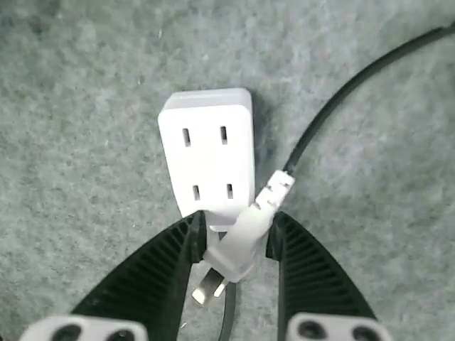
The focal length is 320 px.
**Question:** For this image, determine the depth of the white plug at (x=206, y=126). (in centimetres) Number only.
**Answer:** 9.7

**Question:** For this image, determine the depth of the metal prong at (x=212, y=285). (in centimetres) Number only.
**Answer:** 12.4

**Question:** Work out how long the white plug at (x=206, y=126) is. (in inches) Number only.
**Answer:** 2.0

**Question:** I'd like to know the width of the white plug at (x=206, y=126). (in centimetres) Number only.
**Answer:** 2.8

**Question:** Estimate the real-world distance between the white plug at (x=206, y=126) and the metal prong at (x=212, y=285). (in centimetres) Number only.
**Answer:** 6.4

